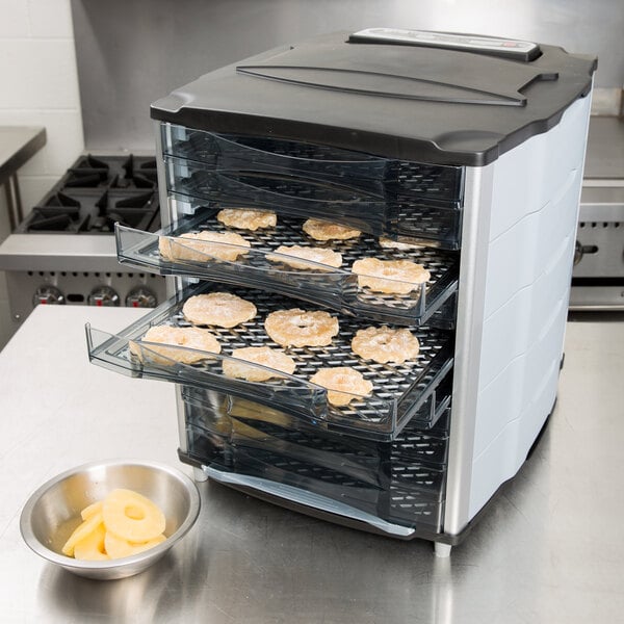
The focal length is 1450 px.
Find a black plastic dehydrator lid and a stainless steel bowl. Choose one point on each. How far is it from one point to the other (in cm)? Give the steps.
Black plastic dehydrator lid: at (385, 97), depth ≈ 137.4 cm
Stainless steel bowl: at (97, 486), depth ≈ 149.5 cm
Difference across the image ≈ 48.1 cm
Depth difference = 149.5 - 137.4 = 12.1 cm
Total distance = sqrt(difference across the image^2 + depth difference^2) = sqrt(48.1^2 + 12.1^2) = 49.6 cm
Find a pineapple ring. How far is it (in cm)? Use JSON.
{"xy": [203, 247], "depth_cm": 137.1}
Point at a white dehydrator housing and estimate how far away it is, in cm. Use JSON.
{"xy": [395, 183], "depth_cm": 132.5}
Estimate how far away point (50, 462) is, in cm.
158.6
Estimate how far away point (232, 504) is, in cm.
151.9
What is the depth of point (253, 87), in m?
1.413
